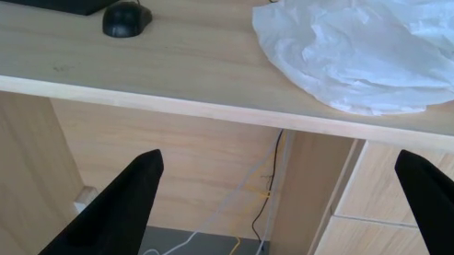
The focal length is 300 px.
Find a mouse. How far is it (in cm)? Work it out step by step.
Location: (127, 18)
Opposite edges: (103, 19), (151, 19)
Apparent span = 151 - 103 = 48 px
Actual span ≈ 6.4 cm
Distance = focal length * actual span / apparent span = 300 * 6.4 / 48 = 40.0 cm
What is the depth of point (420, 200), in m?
0.12
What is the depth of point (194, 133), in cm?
90.0
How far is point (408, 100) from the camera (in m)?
0.29
